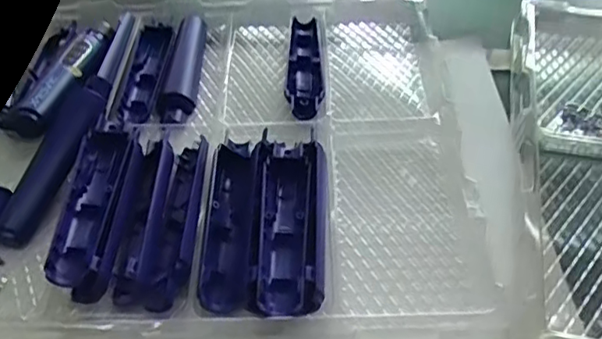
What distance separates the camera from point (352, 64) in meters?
0.657

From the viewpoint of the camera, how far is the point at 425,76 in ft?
2.024

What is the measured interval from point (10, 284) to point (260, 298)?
0.640 feet

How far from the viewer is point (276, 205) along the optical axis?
1.597 ft

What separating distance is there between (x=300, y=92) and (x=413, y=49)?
151 mm

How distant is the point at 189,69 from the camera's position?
650mm

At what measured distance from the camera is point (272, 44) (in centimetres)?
69.3

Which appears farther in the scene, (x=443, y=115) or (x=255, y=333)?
(x=443, y=115)

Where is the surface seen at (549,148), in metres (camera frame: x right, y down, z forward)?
(0.211, -0.018, 0.515)

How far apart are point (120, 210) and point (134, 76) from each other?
20.7 cm

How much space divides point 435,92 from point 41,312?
39.7 centimetres

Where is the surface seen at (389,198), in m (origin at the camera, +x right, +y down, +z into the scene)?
(0.075, 0.024, 0.510)

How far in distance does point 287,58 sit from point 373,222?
0.238 meters

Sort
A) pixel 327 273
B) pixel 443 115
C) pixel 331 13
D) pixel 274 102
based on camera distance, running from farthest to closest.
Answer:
pixel 331 13 > pixel 274 102 > pixel 443 115 > pixel 327 273

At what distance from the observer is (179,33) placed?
69.3 cm

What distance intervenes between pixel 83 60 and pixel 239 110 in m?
0.167

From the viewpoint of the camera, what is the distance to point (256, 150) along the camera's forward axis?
52.6 cm

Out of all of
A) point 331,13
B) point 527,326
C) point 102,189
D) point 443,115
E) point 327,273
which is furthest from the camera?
point 331,13

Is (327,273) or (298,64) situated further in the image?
(298,64)

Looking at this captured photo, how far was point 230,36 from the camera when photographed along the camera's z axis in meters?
0.704

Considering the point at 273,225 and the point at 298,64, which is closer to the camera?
the point at 273,225

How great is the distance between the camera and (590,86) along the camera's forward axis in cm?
55.1

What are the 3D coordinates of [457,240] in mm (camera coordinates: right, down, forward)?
(120, 55, 463)
